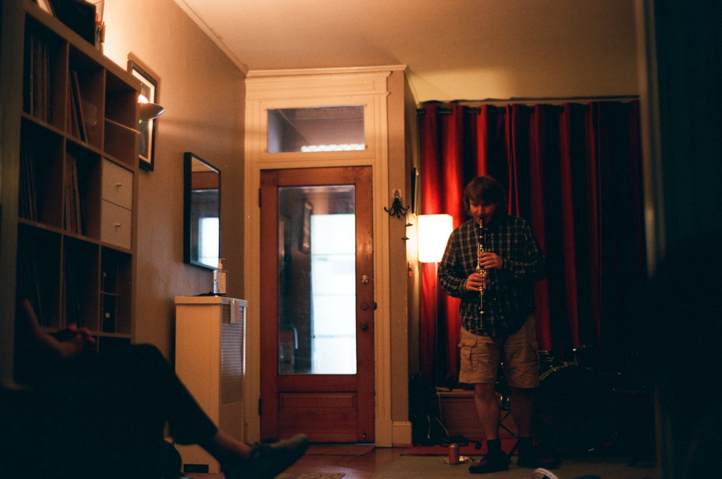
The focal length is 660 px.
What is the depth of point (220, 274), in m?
4.027
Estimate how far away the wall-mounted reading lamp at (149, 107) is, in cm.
312.5
